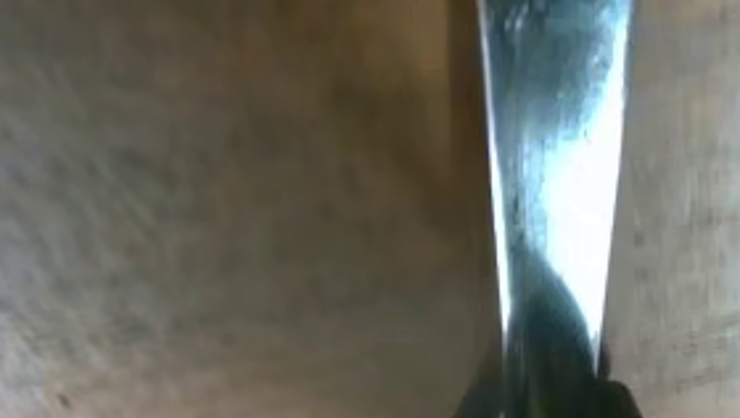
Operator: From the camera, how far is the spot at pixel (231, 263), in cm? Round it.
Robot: The depth is 9 cm.
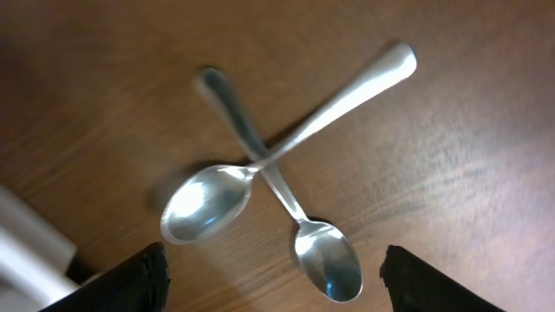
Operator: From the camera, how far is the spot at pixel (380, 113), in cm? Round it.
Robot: The depth is 19 cm.
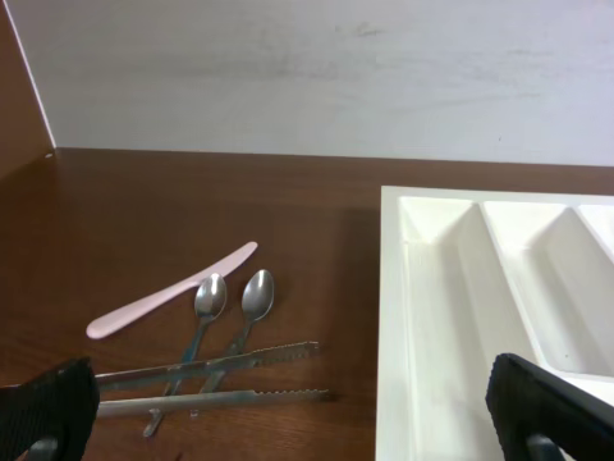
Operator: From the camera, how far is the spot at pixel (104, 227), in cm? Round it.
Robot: The depth is 47 cm.
